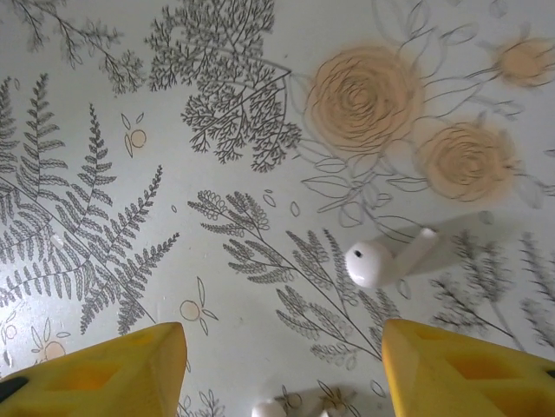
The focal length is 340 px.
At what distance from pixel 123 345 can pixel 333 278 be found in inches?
2.87

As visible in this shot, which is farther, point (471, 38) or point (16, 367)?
point (16, 367)

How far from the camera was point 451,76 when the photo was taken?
11.8 centimetres

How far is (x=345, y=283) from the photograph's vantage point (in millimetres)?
123

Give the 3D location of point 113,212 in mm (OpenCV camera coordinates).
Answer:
(-70, 2, 142)

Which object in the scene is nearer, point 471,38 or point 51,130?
point 471,38

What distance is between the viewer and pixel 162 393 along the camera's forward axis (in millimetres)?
77

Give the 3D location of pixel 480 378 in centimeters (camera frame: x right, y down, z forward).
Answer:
(4.4, 3.7, 7.3)

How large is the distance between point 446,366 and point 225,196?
0.093m

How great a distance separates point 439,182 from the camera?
118 millimetres

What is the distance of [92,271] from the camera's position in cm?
14.3

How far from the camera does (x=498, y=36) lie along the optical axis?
0.377ft

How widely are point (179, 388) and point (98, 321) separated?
0.072 m

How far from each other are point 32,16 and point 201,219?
0.124m

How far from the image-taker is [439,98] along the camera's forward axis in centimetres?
11.8

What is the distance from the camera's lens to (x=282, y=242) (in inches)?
5.02

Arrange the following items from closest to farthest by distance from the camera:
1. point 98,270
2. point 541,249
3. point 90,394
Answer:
1. point 90,394
2. point 541,249
3. point 98,270

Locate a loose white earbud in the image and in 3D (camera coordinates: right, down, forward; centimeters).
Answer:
[381,259], at (3.3, 1.7, 11.1)
